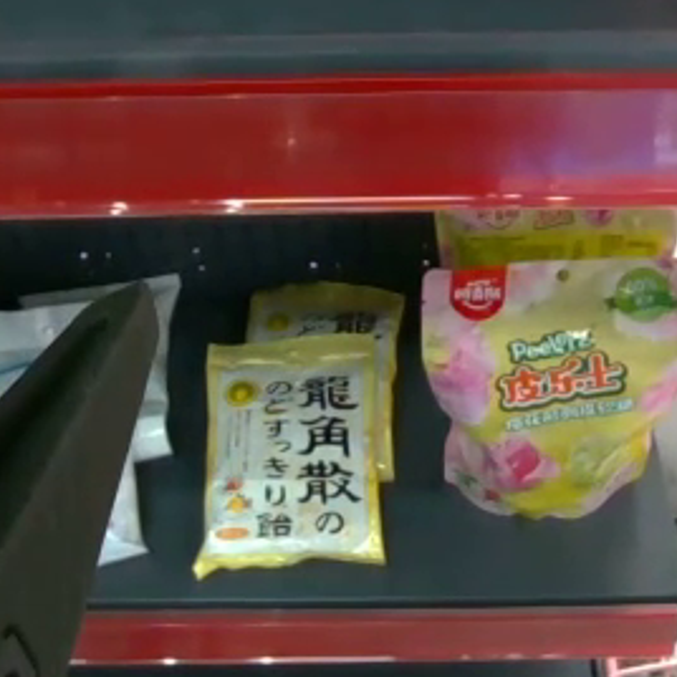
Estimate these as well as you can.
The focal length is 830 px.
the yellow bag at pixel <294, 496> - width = 12.5 centimetres
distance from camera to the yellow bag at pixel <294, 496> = 61.5 centimetres
